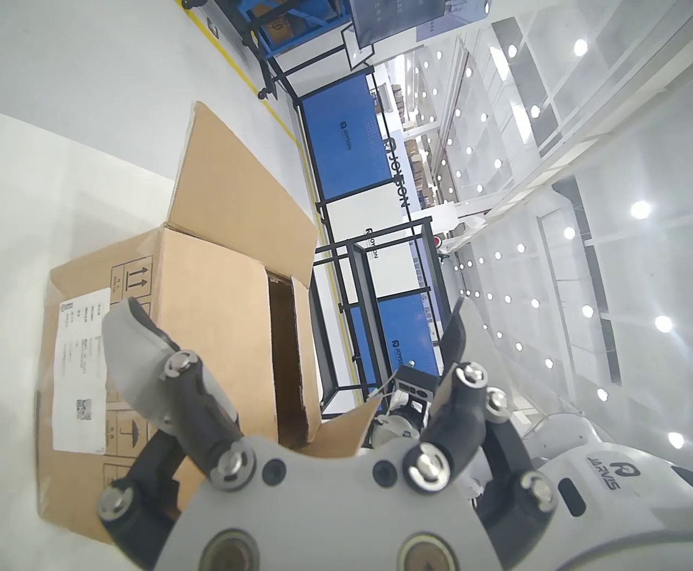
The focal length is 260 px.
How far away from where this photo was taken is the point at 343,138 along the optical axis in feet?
10.761

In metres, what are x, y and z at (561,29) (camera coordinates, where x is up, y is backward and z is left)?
(3.322, -2.828, -2.931)

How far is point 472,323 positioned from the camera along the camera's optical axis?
0.352 feet

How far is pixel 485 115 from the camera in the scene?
4.050 m

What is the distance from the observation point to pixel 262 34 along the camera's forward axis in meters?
2.418

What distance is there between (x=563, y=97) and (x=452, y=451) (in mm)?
5019

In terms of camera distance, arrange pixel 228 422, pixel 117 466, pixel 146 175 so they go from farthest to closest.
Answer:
pixel 146 175
pixel 117 466
pixel 228 422

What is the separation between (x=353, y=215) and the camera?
10.859 ft

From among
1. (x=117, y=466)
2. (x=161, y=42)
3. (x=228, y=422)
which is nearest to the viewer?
(x=228, y=422)

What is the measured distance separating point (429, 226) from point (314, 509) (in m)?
1.108

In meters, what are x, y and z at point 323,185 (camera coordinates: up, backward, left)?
(1.380, -3.390, 0.104)

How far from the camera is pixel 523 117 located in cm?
357.6

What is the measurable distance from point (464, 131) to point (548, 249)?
2.564m

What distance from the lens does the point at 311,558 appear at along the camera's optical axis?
0.139 feet

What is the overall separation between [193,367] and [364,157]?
11.867ft

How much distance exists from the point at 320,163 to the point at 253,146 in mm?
1430

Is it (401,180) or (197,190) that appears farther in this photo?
(401,180)

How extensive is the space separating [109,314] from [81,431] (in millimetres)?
189

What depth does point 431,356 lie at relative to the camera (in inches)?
123.75

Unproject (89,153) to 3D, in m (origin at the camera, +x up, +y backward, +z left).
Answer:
(0.171, -0.299, 0.301)

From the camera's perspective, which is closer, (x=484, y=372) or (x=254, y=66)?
(x=484, y=372)

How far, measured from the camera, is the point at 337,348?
120.42 inches

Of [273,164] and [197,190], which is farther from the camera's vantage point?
[273,164]
